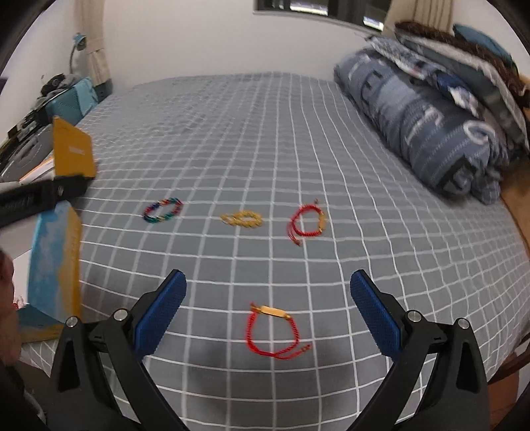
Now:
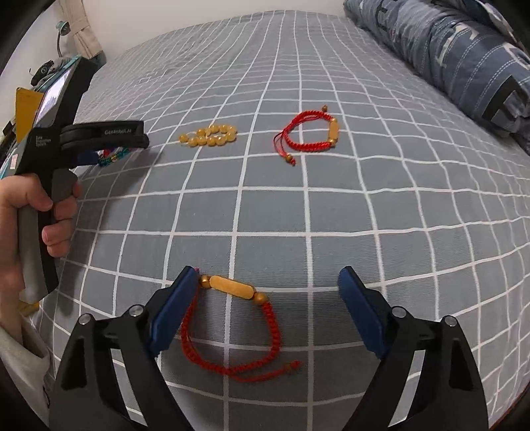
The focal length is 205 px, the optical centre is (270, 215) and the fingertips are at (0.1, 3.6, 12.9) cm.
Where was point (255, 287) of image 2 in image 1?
[284, 311]
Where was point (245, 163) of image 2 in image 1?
[271, 242]
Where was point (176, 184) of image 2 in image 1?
[228, 252]
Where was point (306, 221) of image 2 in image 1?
[307, 278]
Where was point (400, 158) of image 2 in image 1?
[361, 239]
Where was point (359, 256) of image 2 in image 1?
[335, 295]
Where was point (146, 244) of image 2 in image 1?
[213, 290]
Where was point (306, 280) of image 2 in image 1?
[308, 307]
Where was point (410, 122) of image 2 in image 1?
[373, 208]
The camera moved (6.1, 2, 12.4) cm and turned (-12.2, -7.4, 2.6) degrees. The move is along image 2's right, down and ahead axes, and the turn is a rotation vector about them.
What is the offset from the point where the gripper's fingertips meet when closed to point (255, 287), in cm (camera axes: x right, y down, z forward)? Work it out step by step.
In image 1: (284, 311)
Lens distortion: small
Corrected for the turn = (284, 311) rotated by (12.2, 7.4, -2.6) degrees = (312, 262)
Disparity in x = 312 - 255 = 57 px
Pixels from centre = 312 - 270 = 42 px
Depth = (focal length * move right - pixels from centre * move ahead) / disparity = (205 * 6.1 - 42 * 12.4) / 57 = (1250.5 - 520.8) / 57 = 729.7 / 57 = 12.8 cm
Right of the camera ≈ -1.0 cm
Down from the camera ≈ 4.7 cm
From the fingertips = (right, down, depth) - fingertips = (-1.0, 4.7, 12.8) - (0.1, 3.6, 12.9) = (-1.1, 1.1, -0.1) cm
Would the fingertips close on that exact spot? yes
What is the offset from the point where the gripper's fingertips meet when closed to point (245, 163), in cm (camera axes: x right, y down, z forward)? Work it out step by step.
In image 1: (271, 242)
Lens distortion: small
Corrected for the turn = (271, 242) rotated by (12.2, 7.4, -2.6) degrees = (298, 197)
Disparity in x = 298 - 245 = 53 px
Pixels from centre = 298 - 270 = 28 px
Depth = (focal length * move right - pixels from centre * move ahead) / disparity = (205 * 6.1 - 28 * 12.4) / 53 = (1250.5 - 347.2) / 53 = 903.3 / 53 = 17.0 cm
Right of the camera ≈ -2.2 cm
Down from the camera ≈ -4.5 cm
From the fingertips = (right, down, depth) - fingertips = (-2.2, -4.5, 17.0) - (0.1, 3.6, 12.9) = (-2.3, -8.1, 4.1) cm
Would the fingertips close on that exact spot? no
